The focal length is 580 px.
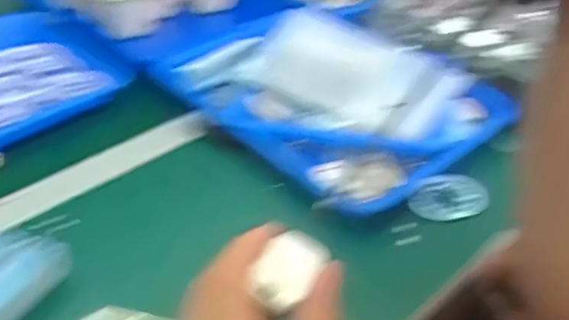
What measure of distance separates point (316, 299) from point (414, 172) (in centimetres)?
29.9

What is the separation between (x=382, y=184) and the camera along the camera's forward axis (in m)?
0.557

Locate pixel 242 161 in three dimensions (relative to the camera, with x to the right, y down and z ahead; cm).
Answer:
(-4.1, 0.2, 56.4)

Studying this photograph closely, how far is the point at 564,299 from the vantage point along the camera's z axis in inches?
20.04

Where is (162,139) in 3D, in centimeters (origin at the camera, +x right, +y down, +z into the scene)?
(-12.7, -2.1, 61.4)

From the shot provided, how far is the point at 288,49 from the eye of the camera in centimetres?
65.4

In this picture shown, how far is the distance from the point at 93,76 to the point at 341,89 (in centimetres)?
30.0

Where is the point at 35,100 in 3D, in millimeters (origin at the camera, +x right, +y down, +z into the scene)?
(-282, -67, 674)

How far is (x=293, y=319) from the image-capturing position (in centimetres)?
27.6

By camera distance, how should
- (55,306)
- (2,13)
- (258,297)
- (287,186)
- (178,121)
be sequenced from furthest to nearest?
(2,13)
(178,121)
(287,186)
(55,306)
(258,297)

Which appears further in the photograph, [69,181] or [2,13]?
[2,13]

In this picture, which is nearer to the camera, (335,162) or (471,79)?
(335,162)

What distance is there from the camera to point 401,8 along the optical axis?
757mm

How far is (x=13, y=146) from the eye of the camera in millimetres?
619

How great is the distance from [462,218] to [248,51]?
1.034ft

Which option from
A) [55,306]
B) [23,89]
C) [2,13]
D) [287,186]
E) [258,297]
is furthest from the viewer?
[2,13]

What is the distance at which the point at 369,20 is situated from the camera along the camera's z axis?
2.517ft

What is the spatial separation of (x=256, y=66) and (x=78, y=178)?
22.6 cm

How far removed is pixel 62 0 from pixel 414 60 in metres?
0.498

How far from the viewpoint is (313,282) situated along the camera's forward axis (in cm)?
28.5

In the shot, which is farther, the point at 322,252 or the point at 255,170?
the point at 255,170

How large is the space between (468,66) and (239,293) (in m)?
0.463

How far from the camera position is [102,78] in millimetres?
699
